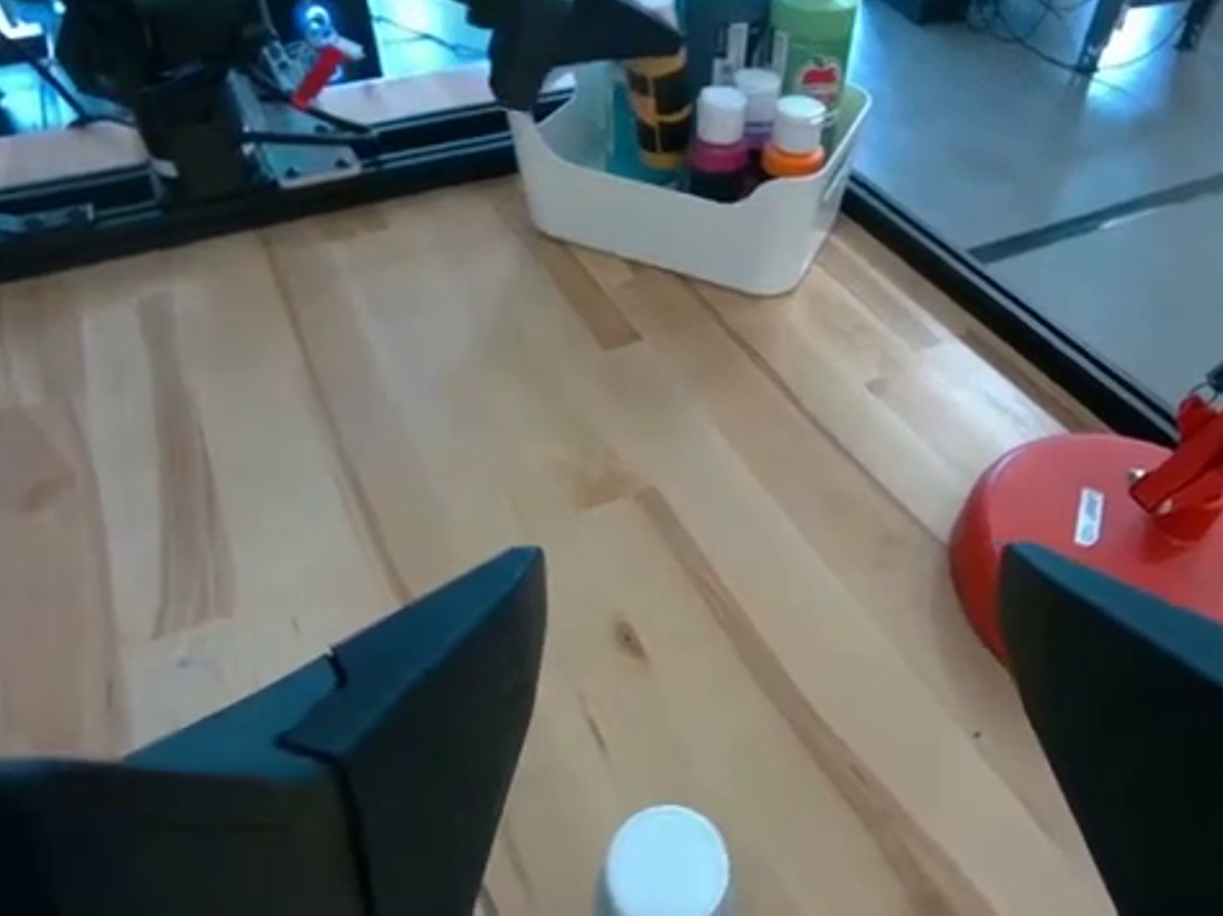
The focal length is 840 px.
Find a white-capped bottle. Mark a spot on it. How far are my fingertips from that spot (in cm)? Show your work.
Where the fingertips would meet: at (795, 587), depth ≈ 10.9 cm
White-capped bottle: at (664, 860), depth ≈ 18.3 cm
Forward = object depth - fingertip depth = 18.3 - 10.9 = 7.4 cm
Right of the fingertips ≈ -2.1 cm
Down from the fingertips ≈ 7.2 cm
Total distance = sqrt(forward^2 + right^2 + down^2) = sqrt(7.4^2 + (-2.1)^2 + 7.2^2) = 10.5 cm
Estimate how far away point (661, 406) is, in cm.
42.7
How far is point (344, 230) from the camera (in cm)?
52.2
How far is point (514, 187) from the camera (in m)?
0.570
